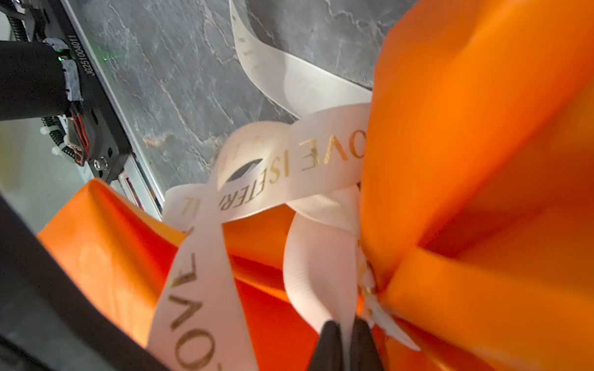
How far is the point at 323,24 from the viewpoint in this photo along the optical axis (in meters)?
0.146

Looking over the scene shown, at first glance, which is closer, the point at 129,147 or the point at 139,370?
the point at 139,370

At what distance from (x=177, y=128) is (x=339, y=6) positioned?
157 mm

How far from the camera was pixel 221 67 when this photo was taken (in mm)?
202

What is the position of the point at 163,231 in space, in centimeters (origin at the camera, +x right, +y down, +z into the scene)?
(-4.5, 1.4, 12.4)

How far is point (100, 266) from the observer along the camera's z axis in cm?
12.3

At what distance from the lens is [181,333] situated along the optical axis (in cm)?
9.2

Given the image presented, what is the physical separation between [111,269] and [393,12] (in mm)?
133

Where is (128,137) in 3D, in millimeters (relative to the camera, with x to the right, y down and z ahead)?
(-145, -41, 313)

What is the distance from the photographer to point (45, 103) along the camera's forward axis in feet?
1.028

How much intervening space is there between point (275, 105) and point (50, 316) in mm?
126

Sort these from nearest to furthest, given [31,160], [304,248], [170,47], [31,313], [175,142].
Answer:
1. [31,313]
2. [304,248]
3. [170,47]
4. [175,142]
5. [31,160]

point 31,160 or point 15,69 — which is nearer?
point 15,69

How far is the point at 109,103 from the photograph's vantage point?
0.316 metres

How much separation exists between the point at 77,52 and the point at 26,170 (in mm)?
292

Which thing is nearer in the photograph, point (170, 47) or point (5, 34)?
point (170, 47)

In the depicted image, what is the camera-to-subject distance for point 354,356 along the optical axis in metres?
0.080

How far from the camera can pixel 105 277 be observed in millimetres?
122

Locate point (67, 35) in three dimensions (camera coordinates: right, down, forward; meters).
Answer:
(-0.208, -0.131, 0.326)

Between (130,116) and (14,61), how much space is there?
0.093 metres

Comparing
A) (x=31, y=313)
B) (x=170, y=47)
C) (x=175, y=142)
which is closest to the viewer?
(x=31, y=313)

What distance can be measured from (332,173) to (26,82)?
306 mm

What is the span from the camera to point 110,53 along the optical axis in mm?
292
